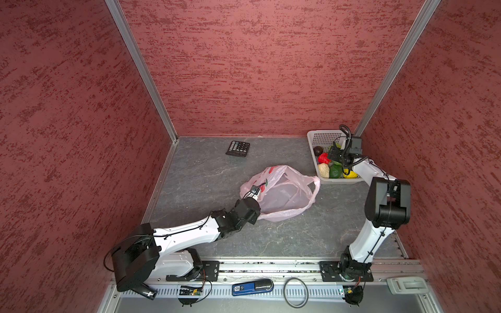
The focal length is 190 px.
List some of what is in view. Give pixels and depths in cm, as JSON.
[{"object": "blue black device", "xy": [262, 286], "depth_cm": 67.2}, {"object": "black cable ring", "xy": [307, 292], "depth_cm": 70.4}, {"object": "black calculator", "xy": [239, 148], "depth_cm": 115.3}]
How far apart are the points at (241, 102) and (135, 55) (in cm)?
52.8
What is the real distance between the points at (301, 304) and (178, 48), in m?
1.153
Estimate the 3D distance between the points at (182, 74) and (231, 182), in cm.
60.6
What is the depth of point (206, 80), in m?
0.962
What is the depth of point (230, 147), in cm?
115.6
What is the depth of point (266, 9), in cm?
73.2
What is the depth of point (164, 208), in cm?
92.5
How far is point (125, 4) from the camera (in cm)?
73.1
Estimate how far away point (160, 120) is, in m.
1.122
